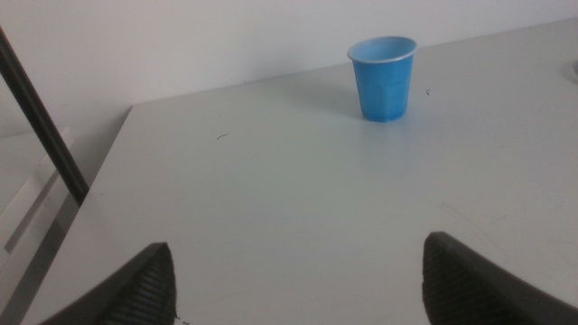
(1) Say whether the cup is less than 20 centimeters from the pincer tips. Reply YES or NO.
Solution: NO
